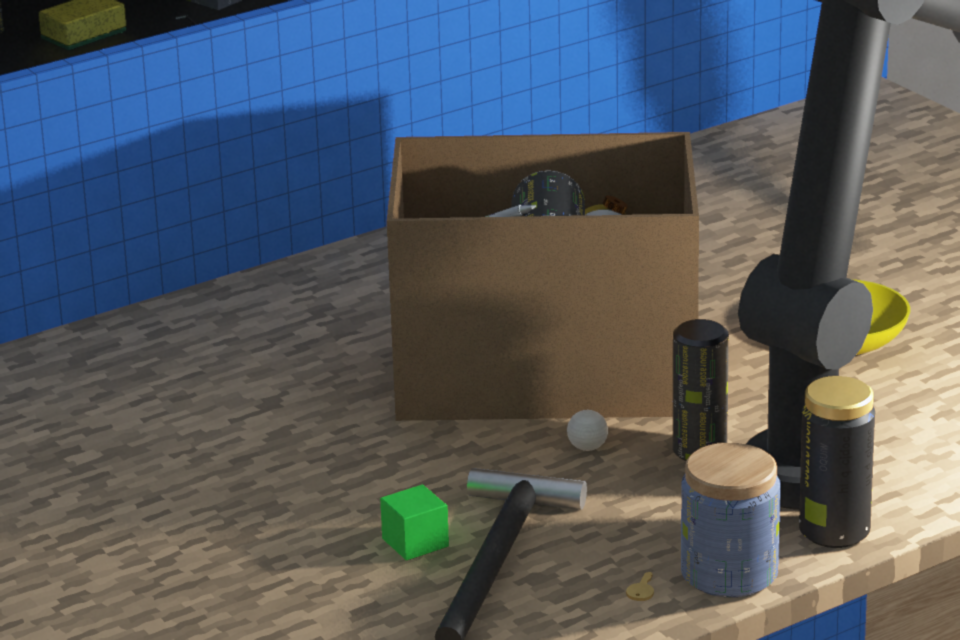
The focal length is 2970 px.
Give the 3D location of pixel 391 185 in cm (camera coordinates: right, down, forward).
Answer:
(-8.7, -13.3, 293.2)

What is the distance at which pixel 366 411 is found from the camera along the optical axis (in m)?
2.979

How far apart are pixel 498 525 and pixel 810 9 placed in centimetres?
110.8

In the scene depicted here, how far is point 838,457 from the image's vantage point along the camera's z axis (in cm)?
267.6

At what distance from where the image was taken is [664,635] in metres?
2.606

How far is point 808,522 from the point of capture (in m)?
2.723

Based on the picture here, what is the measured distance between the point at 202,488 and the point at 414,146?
43.3 centimetres

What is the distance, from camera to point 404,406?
2.953 metres

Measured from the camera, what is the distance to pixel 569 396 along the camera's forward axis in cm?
294.5

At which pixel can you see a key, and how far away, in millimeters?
[641, 589], 2667 millimeters

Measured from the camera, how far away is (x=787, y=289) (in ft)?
8.918

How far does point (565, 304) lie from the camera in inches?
114.08

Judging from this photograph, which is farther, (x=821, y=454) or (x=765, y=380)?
(x=765, y=380)

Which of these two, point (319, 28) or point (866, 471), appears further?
point (319, 28)

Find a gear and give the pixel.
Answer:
[615, 204]

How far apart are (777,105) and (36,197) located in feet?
3.267

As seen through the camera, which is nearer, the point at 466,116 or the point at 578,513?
the point at 578,513

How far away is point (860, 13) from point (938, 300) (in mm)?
606

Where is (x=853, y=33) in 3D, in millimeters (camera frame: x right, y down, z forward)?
(331, -254, 2636)
